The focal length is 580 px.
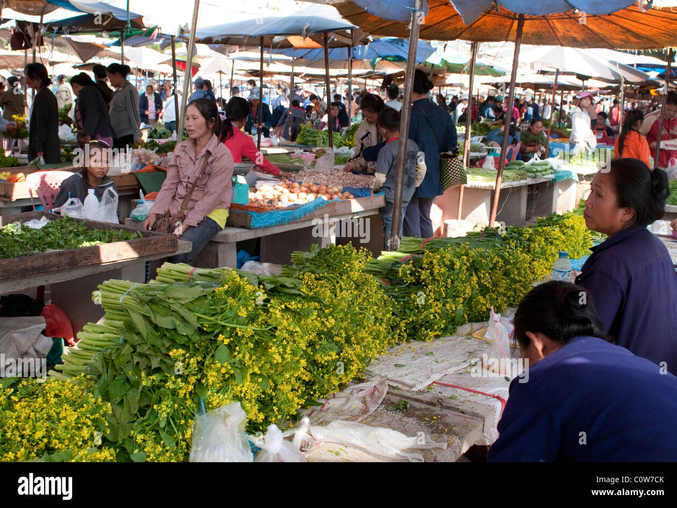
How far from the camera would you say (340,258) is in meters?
3.09

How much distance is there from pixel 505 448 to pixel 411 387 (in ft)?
3.81

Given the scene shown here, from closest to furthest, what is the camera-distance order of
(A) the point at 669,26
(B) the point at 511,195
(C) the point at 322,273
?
(C) the point at 322,273
(A) the point at 669,26
(B) the point at 511,195

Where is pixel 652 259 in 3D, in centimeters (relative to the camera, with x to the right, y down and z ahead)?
(128, 2, 237)

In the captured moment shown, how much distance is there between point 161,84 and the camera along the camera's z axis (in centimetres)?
2716

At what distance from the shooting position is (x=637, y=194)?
240cm

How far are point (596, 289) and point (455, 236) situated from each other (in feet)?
15.5

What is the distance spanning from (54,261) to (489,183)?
5810 mm

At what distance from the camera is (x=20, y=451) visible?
1.69m

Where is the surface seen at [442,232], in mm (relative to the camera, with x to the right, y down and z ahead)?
(1391, -288, 7803)

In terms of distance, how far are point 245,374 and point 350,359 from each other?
663 mm

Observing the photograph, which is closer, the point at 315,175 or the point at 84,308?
the point at 84,308

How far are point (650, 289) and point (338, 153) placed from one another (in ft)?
23.1

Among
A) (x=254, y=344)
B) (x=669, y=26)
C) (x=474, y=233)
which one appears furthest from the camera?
(x=669, y=26)

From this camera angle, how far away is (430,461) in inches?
88.2

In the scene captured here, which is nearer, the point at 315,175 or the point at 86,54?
the point at 315,175

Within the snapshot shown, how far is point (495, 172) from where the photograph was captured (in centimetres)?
882

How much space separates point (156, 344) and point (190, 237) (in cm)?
254

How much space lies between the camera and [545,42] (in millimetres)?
7111

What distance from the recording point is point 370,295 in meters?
3.11

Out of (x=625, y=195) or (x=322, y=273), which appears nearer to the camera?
(x=625, y=195)

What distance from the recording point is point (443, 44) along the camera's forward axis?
16894 millimetres

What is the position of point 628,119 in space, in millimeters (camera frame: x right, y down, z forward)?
(4004, -1857, 8030)
